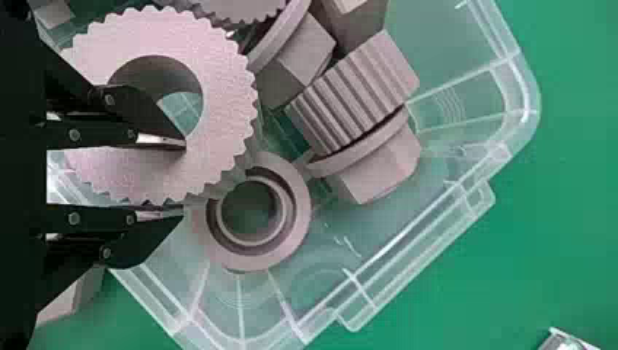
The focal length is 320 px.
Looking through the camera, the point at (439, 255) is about 0.362 metres away.
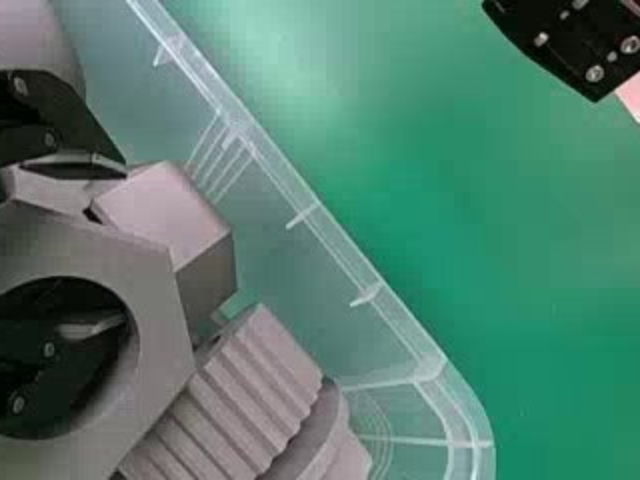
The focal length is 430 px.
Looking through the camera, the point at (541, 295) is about 0.501 metres away.
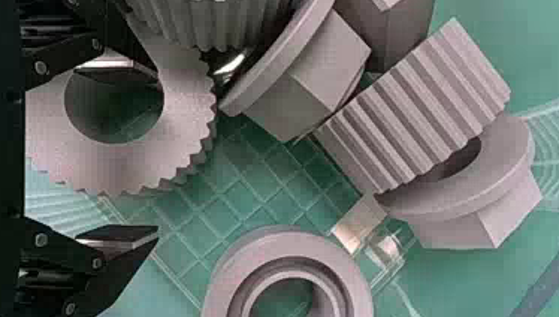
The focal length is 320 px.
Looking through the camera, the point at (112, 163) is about 0.203 metres away.
